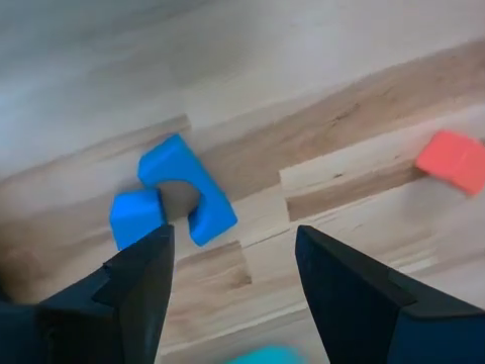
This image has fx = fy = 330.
### Test item: indicate whether the red-orange block located at [458, 161] is located left or right of the gripper. Answer 'None' if you can't see it.
Right

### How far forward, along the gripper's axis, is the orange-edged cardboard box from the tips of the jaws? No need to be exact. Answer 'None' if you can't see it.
None

